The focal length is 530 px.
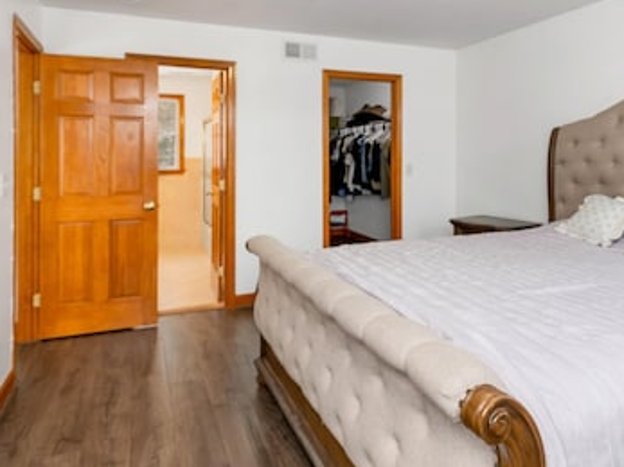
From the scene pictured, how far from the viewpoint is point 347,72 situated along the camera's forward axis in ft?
15.3

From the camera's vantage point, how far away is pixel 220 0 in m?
3.58

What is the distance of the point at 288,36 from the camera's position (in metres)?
4.42

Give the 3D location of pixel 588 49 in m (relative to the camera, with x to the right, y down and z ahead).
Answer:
(1.93, -1.28, 3.35)

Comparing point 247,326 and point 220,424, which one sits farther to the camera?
point 247,326

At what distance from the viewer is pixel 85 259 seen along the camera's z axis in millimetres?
3933

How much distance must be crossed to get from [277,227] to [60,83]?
1916mm

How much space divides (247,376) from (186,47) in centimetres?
260

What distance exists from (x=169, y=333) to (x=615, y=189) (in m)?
3.18

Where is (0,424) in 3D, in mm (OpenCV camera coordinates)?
(-1395, 860, 2699)

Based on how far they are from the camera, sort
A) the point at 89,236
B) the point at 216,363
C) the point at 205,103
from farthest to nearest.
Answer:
the point at 205,103
the point at 89,236
the point at 216,363

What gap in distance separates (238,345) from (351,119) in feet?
14.2

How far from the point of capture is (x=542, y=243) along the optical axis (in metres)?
2.79

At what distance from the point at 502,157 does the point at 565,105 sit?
32.1 inches

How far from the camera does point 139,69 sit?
3.90 meters

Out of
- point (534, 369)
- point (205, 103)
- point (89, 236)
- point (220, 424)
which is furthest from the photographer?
point (205, 103)

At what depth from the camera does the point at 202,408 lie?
2.75m

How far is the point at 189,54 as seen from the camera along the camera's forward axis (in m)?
4.21

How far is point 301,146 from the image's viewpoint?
4590 mm

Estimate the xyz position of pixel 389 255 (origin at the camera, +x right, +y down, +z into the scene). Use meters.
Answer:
(0.39, 0.11, 2.55)

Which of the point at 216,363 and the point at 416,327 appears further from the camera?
the point at 216,363

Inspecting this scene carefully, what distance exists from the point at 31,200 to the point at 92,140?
54 cm

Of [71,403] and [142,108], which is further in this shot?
[142,108]
